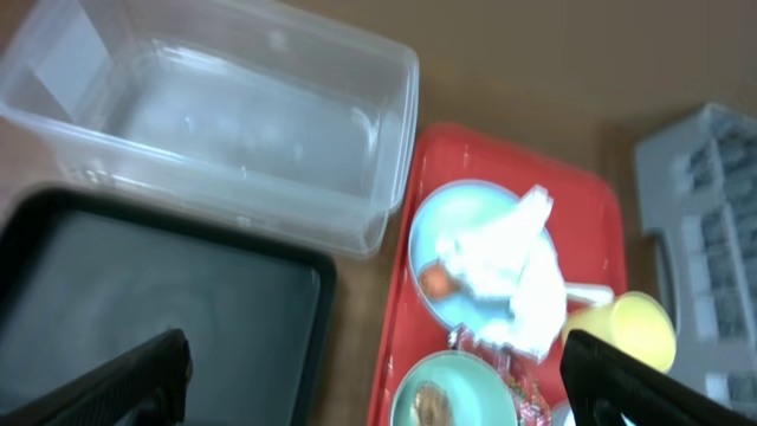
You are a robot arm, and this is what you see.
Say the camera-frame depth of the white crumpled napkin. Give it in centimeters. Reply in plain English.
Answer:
By my estimate, the white crumpled napkin is 39.6 cm from the camera.
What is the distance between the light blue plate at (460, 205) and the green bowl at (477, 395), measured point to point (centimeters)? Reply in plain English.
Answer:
The light blue plate at (460, 205) and the green bowl at (477, 395) sit about 20.4 cm from each other.
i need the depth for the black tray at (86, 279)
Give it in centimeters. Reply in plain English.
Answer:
The black tray at (86, 279) lies at roughly 32.9 cm from the camera.
